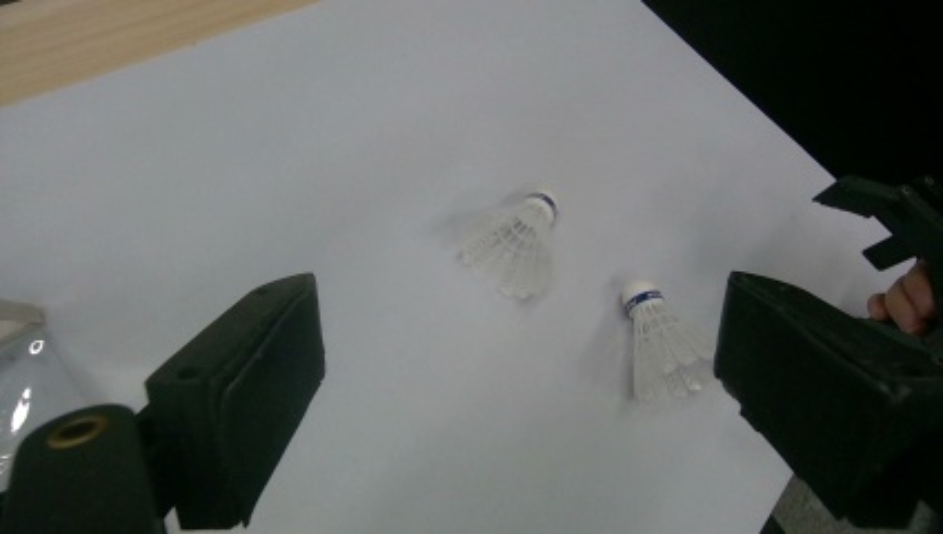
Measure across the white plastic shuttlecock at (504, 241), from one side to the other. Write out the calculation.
Real span ≈ 6.1 cm
Opposite edges: (467, 238), (549, 246)
Span in the image = √((549 − 467)² + (246 − 238)²) = 82 px
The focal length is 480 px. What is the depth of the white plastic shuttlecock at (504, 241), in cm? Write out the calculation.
Distance = focal length × real span / span in the image = 480 × 6.1 / 82 = 35.7 cm
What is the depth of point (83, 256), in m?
0.27
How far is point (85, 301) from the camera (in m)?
0.26
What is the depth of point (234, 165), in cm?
31.3
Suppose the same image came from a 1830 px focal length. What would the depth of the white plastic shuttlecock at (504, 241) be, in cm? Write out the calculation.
Distance = focal length × real span / span in the image = 1830 × 6.1 / 82 = 136.1 cm
